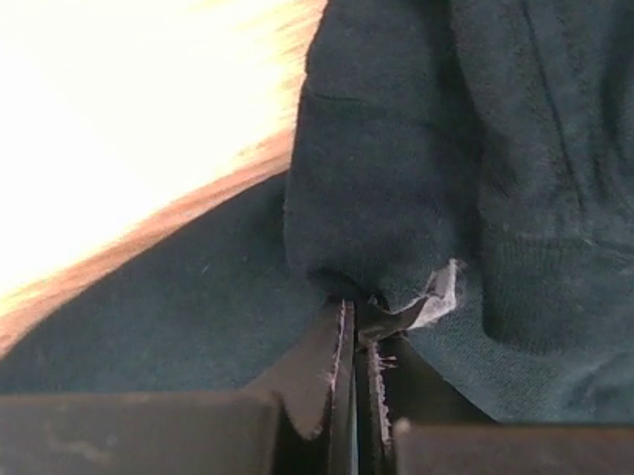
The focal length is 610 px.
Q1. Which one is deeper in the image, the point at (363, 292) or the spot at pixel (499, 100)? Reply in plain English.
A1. My answer is the point at (363, 292).

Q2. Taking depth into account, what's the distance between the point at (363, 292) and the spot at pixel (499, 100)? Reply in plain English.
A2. Around 5.5 cm.

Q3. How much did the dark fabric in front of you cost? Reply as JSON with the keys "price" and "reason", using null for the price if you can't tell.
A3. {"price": null, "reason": "The photo shows no price, so I can't tell what the fabric cost."}

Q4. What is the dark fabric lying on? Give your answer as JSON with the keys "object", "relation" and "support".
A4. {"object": "dark fabric", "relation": "on", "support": "light wooden surface"}

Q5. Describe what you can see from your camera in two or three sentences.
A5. Dark fabric, with folds and a few seams, lies bunched up on a light wooden surface that is brightly lit at the upper left. The dark jaws of my gripper reach in from the bottom of the view, with their tips at the fabric. A small pale, frayed-looking piece sticks out near the tips.

